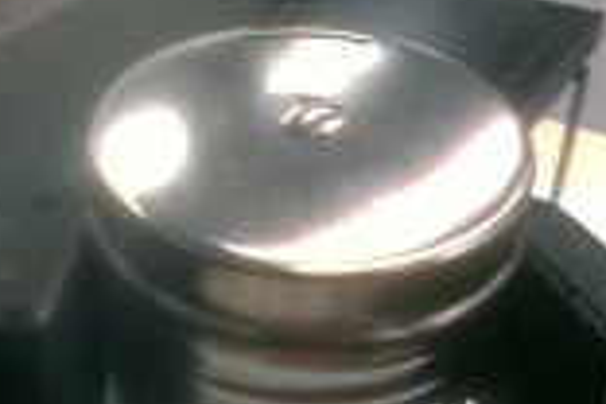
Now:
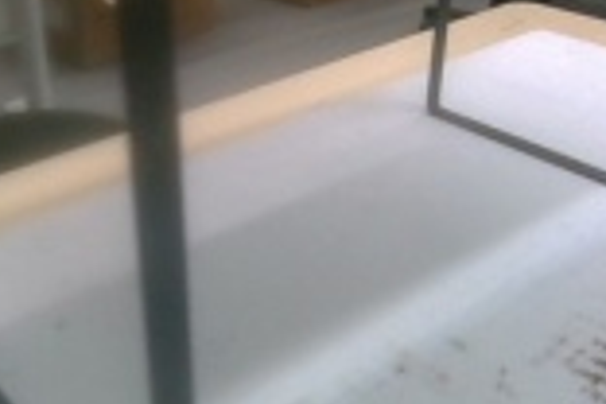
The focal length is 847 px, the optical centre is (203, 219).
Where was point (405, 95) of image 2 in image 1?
hidden
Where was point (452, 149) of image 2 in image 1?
hidden
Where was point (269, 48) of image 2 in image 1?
[57, 12]
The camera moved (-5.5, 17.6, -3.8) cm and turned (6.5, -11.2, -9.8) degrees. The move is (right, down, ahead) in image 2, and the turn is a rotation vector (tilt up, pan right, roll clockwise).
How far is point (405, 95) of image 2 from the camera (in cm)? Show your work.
In image 1: hidden, so can't triangulate
Depth by eye ≈ 59.7 cm
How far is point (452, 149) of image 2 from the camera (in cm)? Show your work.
In image 1: hidden, so can't triangulate
Depth by eye ≈ 52.2 cm
